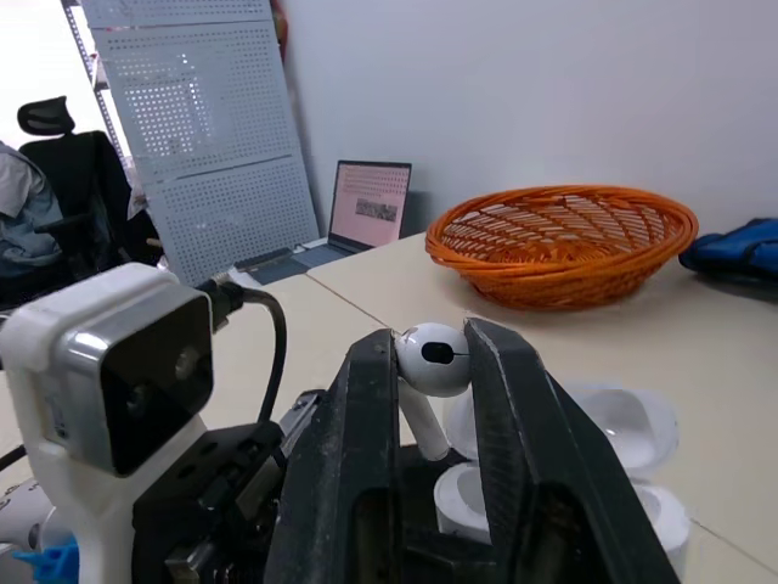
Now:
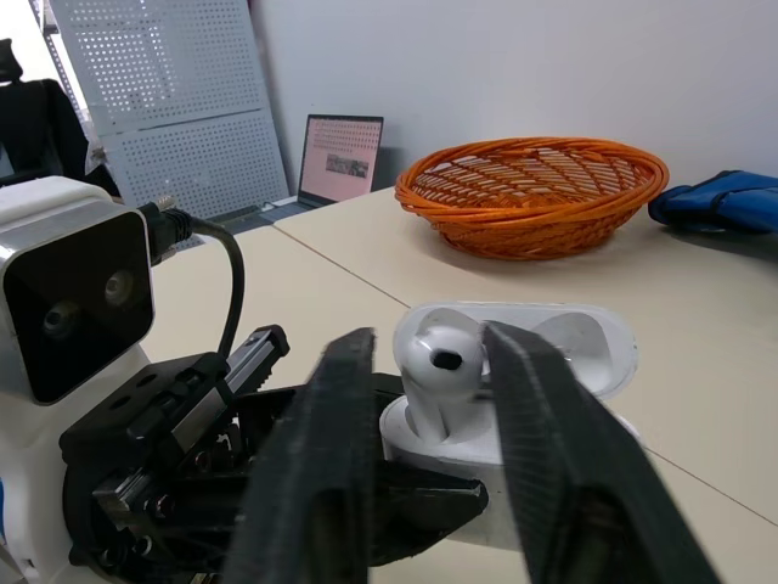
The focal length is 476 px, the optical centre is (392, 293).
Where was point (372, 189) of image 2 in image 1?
[401, 234]
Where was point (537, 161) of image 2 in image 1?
[565, 208]
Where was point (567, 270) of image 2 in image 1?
[598, 322]
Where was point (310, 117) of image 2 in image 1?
[340, 163]
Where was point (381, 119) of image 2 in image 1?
[409, 166]
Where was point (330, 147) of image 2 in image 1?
[359, 192]
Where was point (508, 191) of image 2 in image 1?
[536, 238]
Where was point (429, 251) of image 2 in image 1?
[460, 301]
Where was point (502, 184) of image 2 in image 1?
[530, 231]
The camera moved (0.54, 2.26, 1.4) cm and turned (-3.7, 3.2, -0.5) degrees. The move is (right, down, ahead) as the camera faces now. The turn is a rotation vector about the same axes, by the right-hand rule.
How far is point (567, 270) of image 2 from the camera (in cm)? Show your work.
In image 1: (598, 322)
Lens distortion: small
Corrected for the turn = (598, 322) rotated by (3.7, -3.2, 0.5) degrees = (567, 293)
Shift in y = 293 − 270 = 23 px
Pixels from centre = 293 − 293 = 0 px
Depth = (focal length × move down − pixels from centre × move ahead) ÷ shift = (476 × 2.26 − 0 × 1.4) ÷ 23 = (1075.76 − 0) ÷ 23 = 1075.76 ÷ 23 = 46.8 cm
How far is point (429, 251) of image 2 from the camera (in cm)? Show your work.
In image 1: (460, 301)
Lens distortion: small
Corrected for the turn = (460, 301) rotated by (3.7, -3.2, 0.5) degrees = (433, 271)
Shift in y = 271 − 251 = 20 px
Pixels from centre = 271 − 293 = -22 px
Depth = (focal length × move down − pixels from centre × move ahead) ÷ shift = (476 × 2.26 − (-22) × 1.4) ÷ 20 = (1075.76 − (-30.8)) ÷ 20 = 1106.56 ÷ 20 = 55.3 cm
